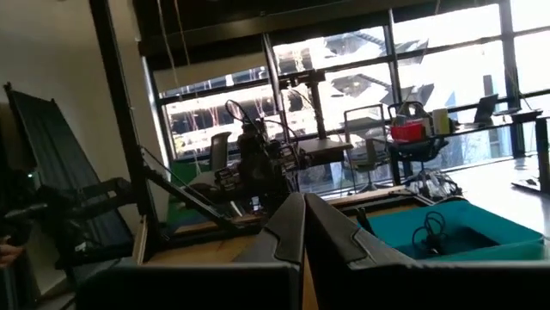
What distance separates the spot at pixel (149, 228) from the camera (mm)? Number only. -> 768
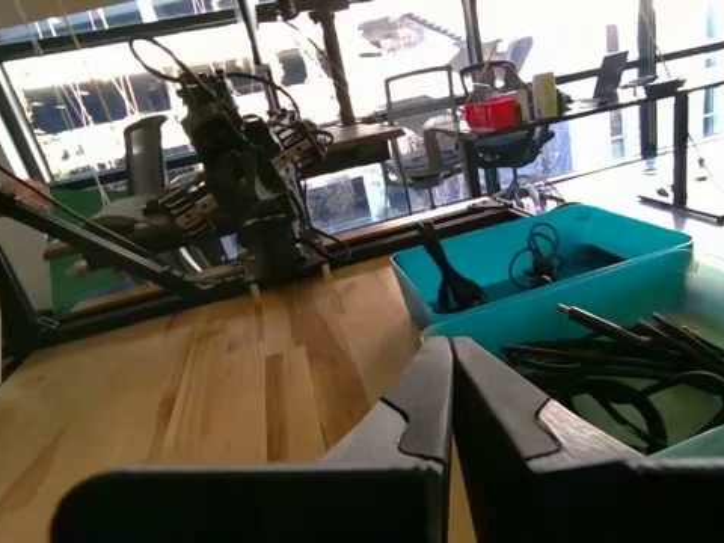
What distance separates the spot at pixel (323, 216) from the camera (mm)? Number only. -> 3498
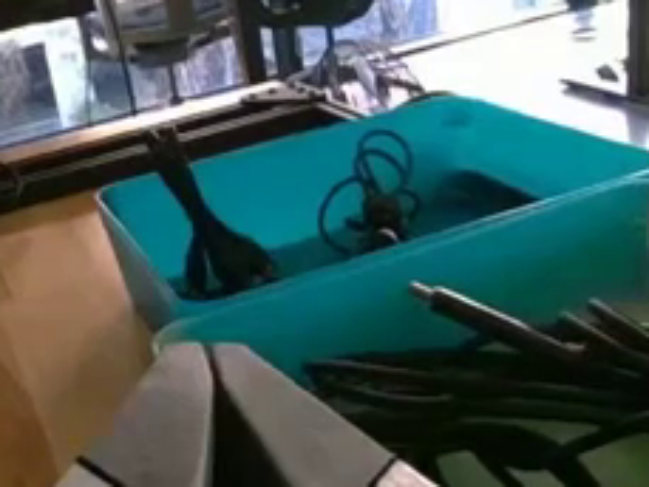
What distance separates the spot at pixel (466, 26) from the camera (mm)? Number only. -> 4407
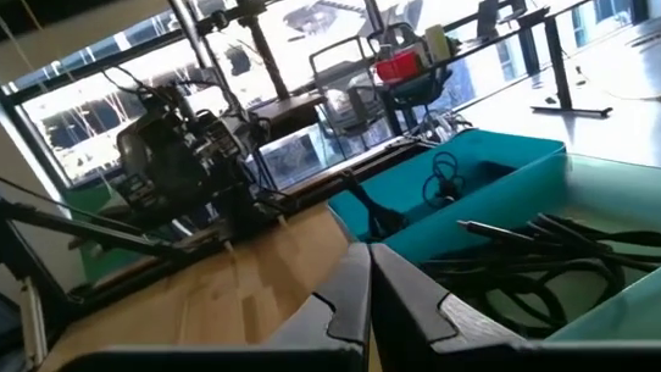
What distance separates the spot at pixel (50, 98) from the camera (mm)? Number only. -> 3353
